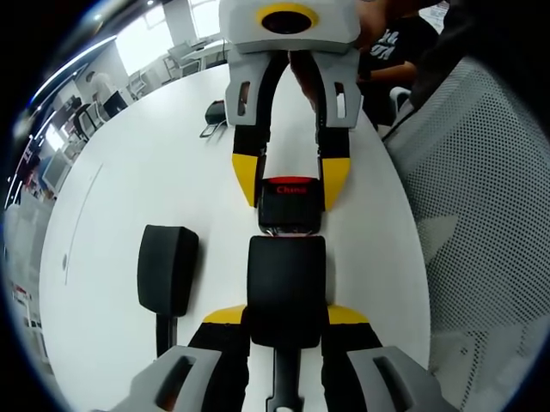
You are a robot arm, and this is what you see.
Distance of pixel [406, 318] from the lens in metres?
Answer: Approximately 0.109 m.
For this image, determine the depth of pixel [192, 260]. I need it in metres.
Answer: Approximately 0.139 m.
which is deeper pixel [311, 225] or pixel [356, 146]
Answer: Pixel [356, 146].
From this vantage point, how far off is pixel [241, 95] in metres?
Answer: Approximately 0.113 m.
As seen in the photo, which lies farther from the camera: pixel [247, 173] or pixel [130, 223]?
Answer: Pixel [130, 223].
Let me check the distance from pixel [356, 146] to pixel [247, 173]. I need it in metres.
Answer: Approximately 0.135 m.
